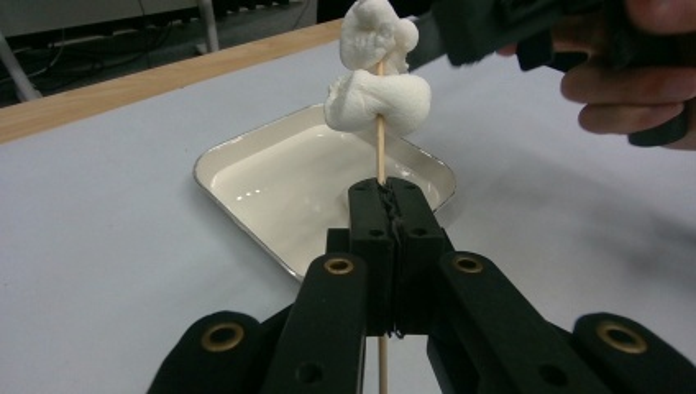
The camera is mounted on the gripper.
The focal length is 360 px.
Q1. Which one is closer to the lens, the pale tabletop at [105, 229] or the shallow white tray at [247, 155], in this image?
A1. The pale tabletop sits closer.

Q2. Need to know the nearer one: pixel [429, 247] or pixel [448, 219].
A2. That would be pixel [429, 247].

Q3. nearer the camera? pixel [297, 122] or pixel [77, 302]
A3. That would be pixel [77, 302].

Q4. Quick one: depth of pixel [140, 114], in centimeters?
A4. I'd estimate 32.3 cm.

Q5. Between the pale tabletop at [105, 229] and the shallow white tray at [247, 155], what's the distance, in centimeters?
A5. Around 10.9 cm, point to point.

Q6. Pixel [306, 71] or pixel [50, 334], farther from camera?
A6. Pixel [306, 71], it's more distant.

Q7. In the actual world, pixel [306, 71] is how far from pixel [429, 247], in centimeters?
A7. About 37.3 cm.

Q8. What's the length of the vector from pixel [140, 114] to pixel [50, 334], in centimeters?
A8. Somewhere around 20.7 cm.

